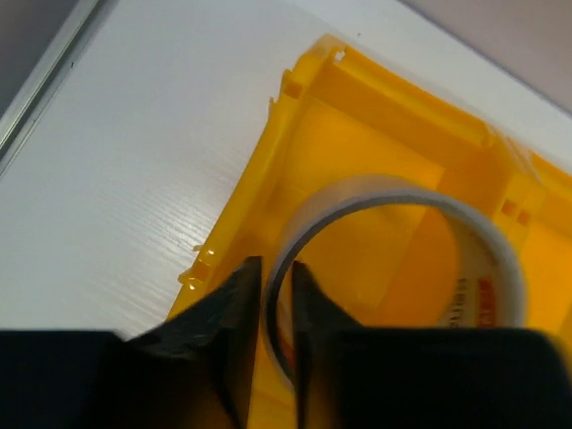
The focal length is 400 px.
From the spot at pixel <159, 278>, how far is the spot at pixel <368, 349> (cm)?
22.8

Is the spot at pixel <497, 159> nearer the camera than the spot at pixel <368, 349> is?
nope

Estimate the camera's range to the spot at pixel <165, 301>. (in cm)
24.2

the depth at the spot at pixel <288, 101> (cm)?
19.0

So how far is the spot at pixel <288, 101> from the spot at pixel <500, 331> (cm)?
16.9

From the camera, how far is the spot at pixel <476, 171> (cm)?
21.5

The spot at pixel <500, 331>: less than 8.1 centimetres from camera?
yep

